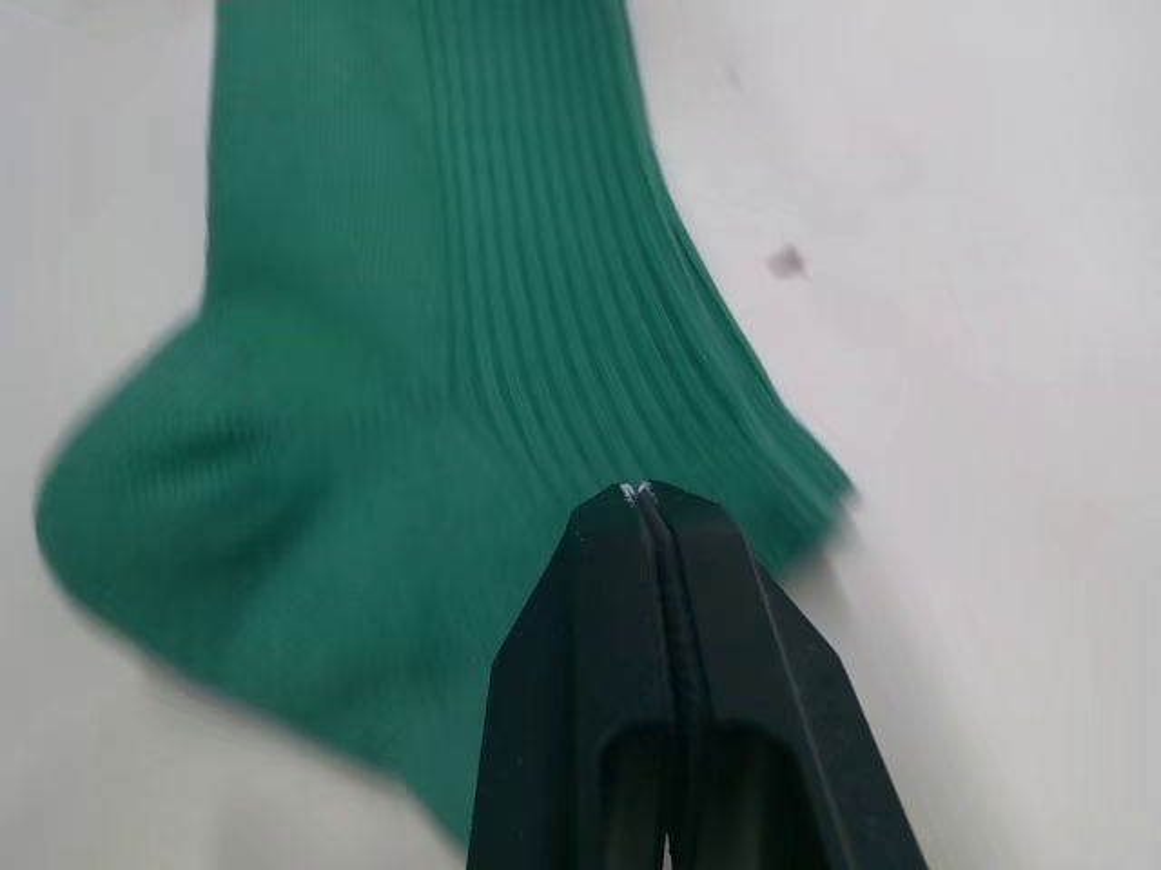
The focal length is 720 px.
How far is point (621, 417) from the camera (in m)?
0.11
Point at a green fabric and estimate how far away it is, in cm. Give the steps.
Pixel: (465, 327)
Endpoints: (260, 706), (636, 78)
Apparent span = sqrt((636 - 260)^2 + (706 - 78)^2) = 732 px
Actual span: about 12.7 cm
Depth = focal length * actual span / apparent span = 720 * 12.7 / 732 = 12.5 cm
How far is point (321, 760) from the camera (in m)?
0.10
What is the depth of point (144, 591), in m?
0.10
